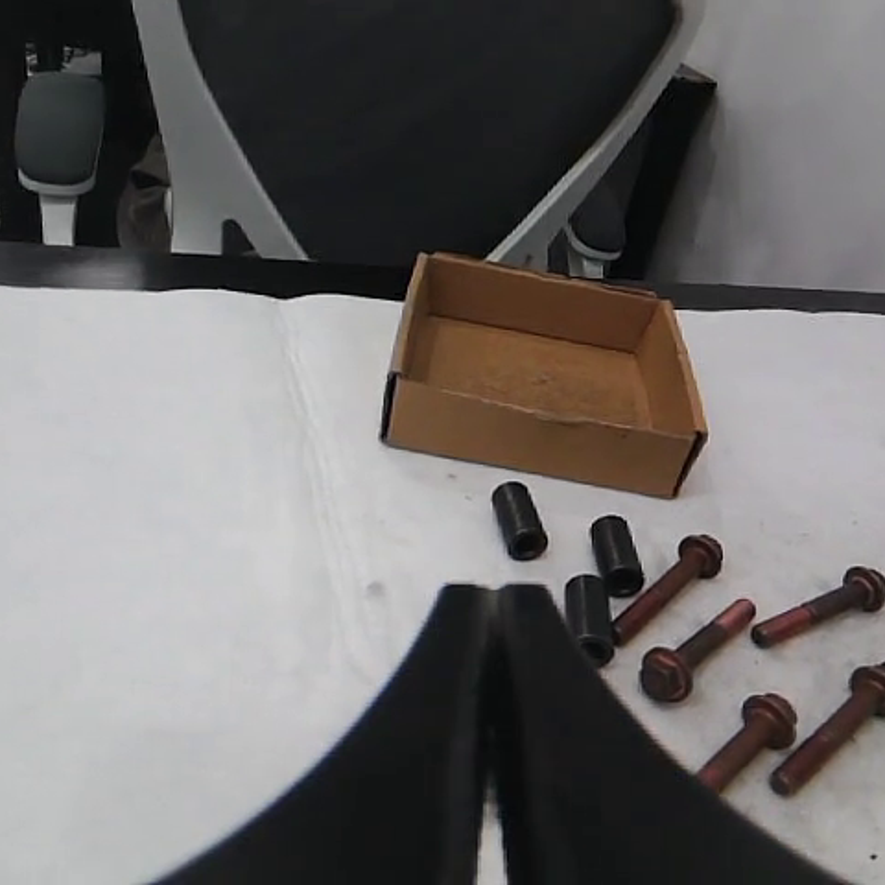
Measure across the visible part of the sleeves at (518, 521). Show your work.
Real span ≈ 3.7 cm
Edges: (503, 483), (533, 559)
Span in the image = √((533 − 503)² + (559 − 483)²) = 82 px
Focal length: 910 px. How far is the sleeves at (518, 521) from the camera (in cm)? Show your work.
Distance = focal length × real span / span in the image = 910 × 3.7 / 82 = 41.1 cm
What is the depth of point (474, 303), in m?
0.567
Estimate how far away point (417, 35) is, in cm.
73.5
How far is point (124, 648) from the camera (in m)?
0.310
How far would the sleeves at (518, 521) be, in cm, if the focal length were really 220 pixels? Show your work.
Distance = focal length × real span / span in the image = 220 × 3.7 / 82 = 9.9 cm
